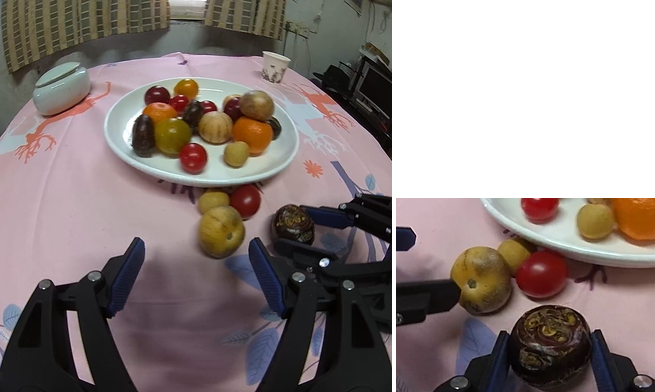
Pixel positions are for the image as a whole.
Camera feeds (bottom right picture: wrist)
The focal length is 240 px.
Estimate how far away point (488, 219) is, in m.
0.211
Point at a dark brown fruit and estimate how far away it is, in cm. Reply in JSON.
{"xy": [549, 349], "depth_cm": 10.2}
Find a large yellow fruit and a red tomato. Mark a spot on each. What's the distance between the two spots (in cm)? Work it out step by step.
Large yellow fruit: pixel (481, 279), depth ≈ 13.5 cm
Red tomato: pixel (542, 273), depth ≈ 13.9 cm
Offset in the image plane ≈ 3.5 cm
Depth offset = 13.9 - 13.5 = 0.4 cm
Straight-line distance = sqrt(offset in the image plane^2 + depth offset^2) = sqrt(3.5^2 + 0.4^2) = 3.5 cm
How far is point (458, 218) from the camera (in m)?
0.216
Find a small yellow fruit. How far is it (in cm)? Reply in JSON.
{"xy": [514, 254], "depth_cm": 15.5}
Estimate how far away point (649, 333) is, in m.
0.135
